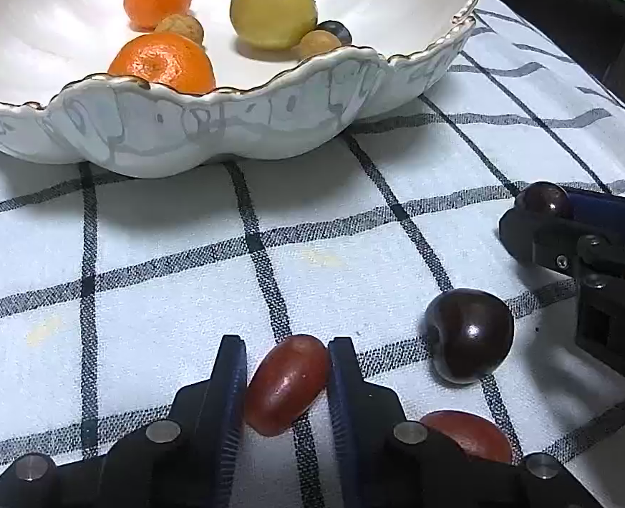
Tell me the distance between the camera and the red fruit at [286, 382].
4.4 inches.
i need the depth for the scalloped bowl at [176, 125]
4.4 inches.
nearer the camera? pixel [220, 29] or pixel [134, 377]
I'd say pixel [134, 377].
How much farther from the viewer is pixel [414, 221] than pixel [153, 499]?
The gap is 4.2 inches.
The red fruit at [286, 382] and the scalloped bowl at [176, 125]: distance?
My estimate is 3.0 inches.
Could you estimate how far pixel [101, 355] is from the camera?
About 4.9 inches.
